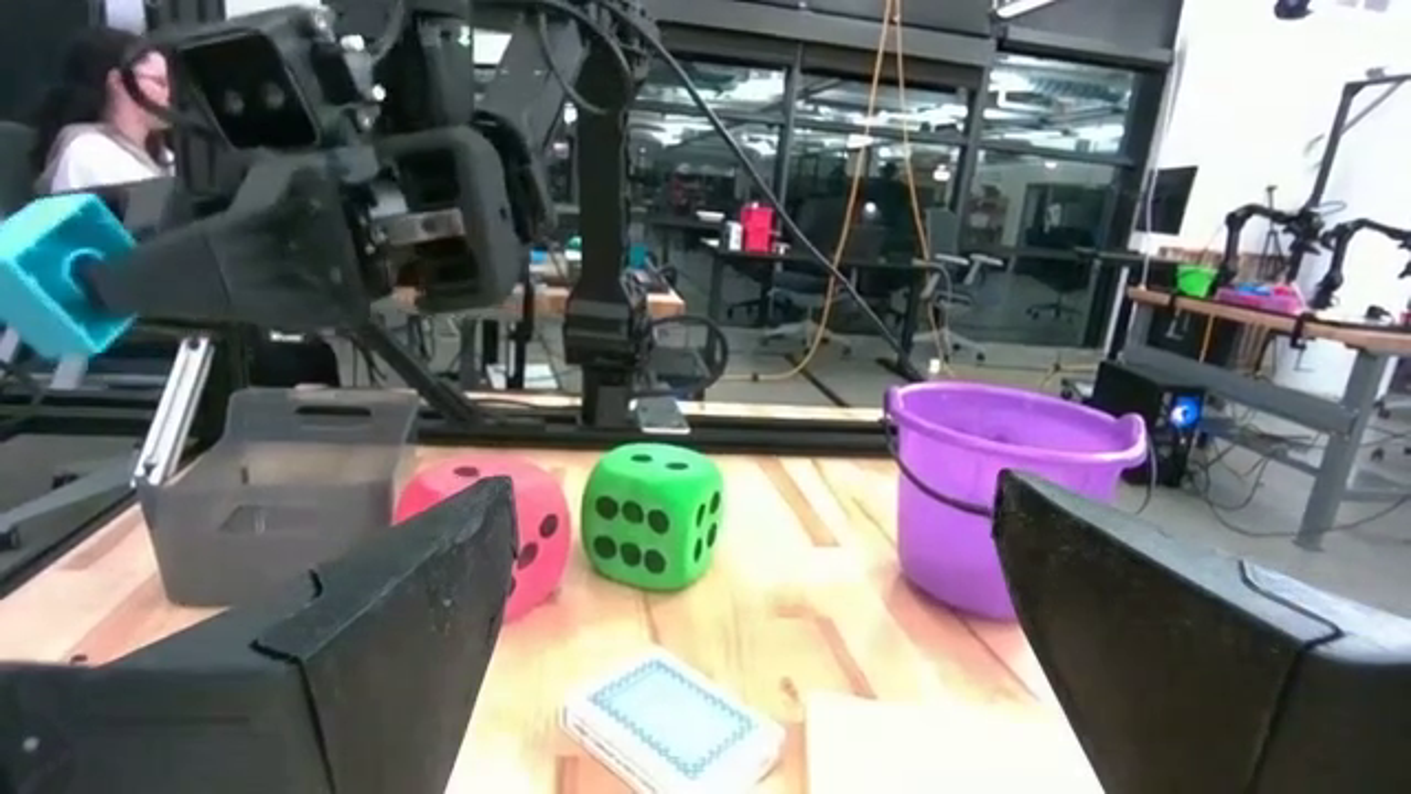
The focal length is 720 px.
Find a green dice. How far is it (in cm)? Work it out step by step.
Pixel: (653, 495)
Edges: (637, 585), (665, 446)
Size in pixels = sqrt((665 - 637)^2 + (585 - 446)^2) = 142 px
Real size ≈ 9.7 cm
Depth = focal length * real size / size in pixels = 720 * 9.7 / 142 = 49.2 cm
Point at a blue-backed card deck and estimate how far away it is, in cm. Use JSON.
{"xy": [653, 720], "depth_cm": 34.3}
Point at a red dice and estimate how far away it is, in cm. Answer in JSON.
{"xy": [541, 506], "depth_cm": 44.2}
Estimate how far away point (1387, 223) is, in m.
3.25
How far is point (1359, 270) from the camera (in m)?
3.30
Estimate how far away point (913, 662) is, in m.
0.43
